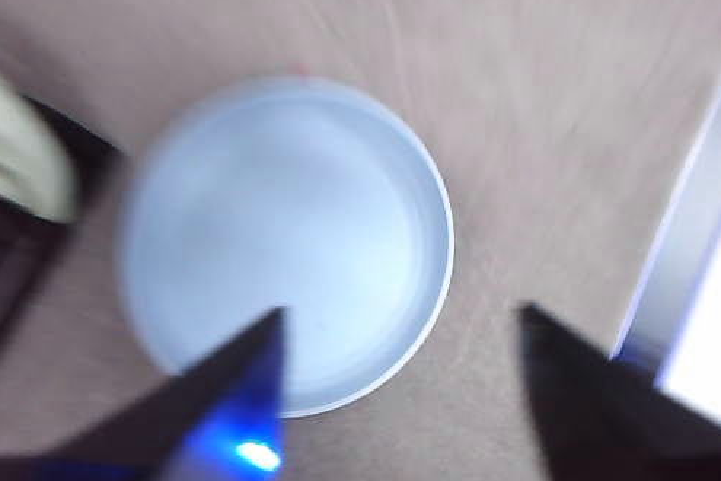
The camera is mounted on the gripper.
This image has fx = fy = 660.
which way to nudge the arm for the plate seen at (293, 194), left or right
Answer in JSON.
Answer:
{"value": "left"}
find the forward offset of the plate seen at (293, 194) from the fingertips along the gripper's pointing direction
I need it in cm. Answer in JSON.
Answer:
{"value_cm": 28.6}
